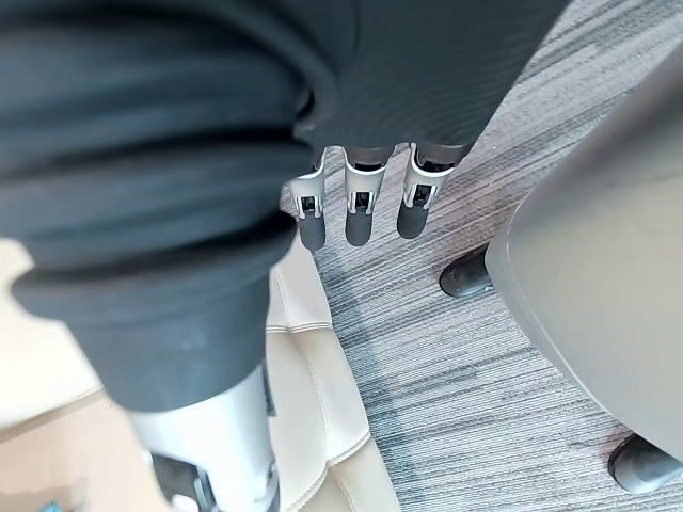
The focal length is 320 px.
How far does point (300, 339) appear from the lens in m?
0.49

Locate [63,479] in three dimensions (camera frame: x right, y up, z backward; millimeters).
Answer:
(-325, -254, -379)

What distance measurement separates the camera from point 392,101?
0.07 metres

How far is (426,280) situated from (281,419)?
34.8cm

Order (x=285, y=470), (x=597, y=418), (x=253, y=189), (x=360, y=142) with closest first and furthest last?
(x=253, y=189)
(x=360, y=142)
(x=285, y=470)
(x=597, y=418)

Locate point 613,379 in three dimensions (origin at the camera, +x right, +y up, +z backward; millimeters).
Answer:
(120, -48, -138)

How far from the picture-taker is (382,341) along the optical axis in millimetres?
623

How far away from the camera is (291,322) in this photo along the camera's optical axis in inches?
19.36

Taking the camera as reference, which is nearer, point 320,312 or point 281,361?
point 281,361

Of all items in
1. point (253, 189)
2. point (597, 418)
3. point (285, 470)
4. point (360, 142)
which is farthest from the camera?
point (597, 418)

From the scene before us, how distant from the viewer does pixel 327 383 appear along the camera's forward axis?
0.50 meters

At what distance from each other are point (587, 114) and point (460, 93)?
57.8 centimetres

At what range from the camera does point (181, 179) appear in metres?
0.05

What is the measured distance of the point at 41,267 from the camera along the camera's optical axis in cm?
5.0

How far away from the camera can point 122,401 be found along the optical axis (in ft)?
0.20

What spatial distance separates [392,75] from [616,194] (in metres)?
0.10

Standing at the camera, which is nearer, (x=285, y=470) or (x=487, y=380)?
(x=285, y=470)

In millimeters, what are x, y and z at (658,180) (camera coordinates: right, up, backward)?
(107, 29, -105)

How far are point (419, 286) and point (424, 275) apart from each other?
0.069ft

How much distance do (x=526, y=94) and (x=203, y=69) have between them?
0.63 meters

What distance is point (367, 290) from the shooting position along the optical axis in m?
0.64

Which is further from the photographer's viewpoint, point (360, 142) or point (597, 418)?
point (597, 418)

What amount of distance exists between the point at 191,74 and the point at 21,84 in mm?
19
